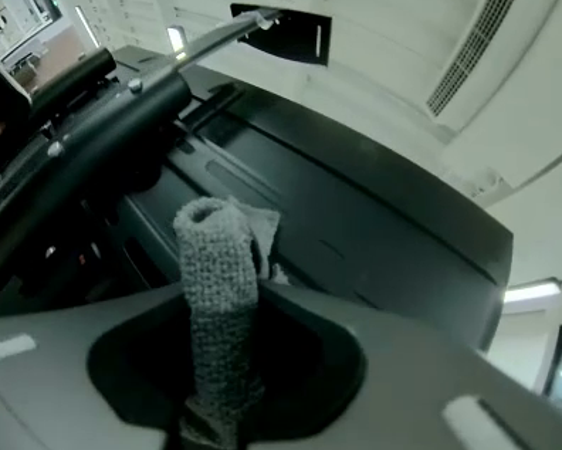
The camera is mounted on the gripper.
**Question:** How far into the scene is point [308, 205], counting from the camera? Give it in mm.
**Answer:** About 254mm from the camera.

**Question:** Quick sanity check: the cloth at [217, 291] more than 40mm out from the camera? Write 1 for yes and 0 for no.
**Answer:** 1

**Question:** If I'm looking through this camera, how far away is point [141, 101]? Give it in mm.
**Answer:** That's 137mm.

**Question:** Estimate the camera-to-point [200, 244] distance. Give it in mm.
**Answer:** Looks like 76mm.

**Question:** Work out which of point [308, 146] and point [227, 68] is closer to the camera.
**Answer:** Should be point [308, 146].

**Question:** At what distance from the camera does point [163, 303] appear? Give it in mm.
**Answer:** It's 72mm away.

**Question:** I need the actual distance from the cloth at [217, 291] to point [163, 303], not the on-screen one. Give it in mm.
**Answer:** They're about 20mm apart.

